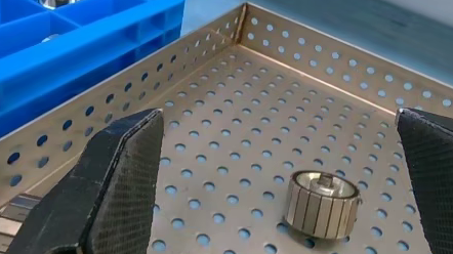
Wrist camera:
Which side of centre would the metal roller appear on in a copy of this photo wrongly mirrored left-to-right once, left or right?

left

To spot the metal roller near the end of an edge-to-edge sweep of the photo, should the sweep begin at the left or right edge?

left

